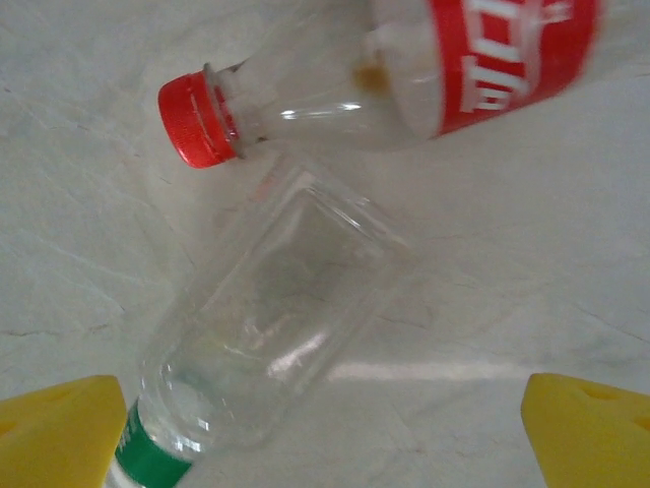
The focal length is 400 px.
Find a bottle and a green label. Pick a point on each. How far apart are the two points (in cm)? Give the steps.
Bottle: at (310, 261), depth ≈ 17.9 cm
Green label: at (147, 465), depth ≈ 14.4 cm
Offset in the image plane ≈ 9.4 cm
Depth offset = 17.9 − 14.4 = 3.5 cm
Straight-line distance = √(offset in the image plane² + depth offset²) = √(9.4² + 3.5²) = 10.0 cm
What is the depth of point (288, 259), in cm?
17.8
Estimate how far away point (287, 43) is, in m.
0.160
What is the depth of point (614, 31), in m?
0.162
